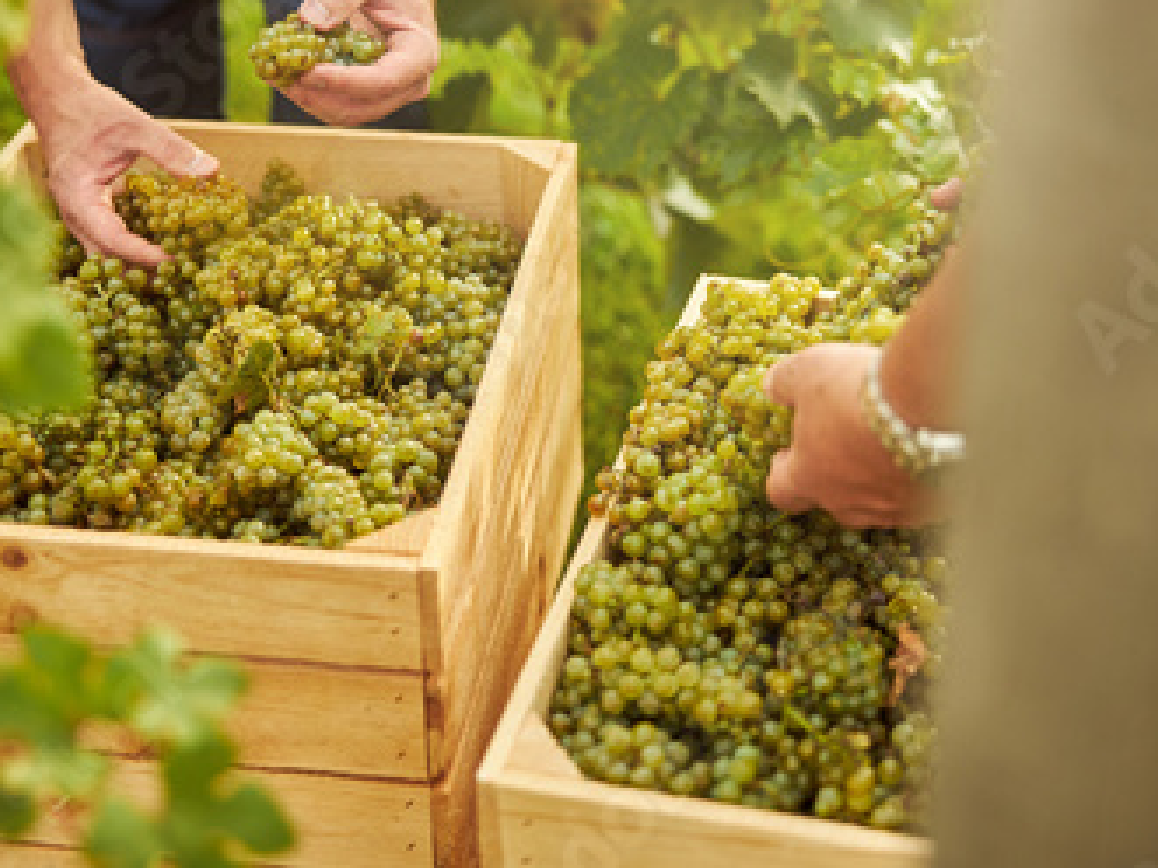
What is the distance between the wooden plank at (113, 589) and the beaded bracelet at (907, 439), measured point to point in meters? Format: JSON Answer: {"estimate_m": 0.49}
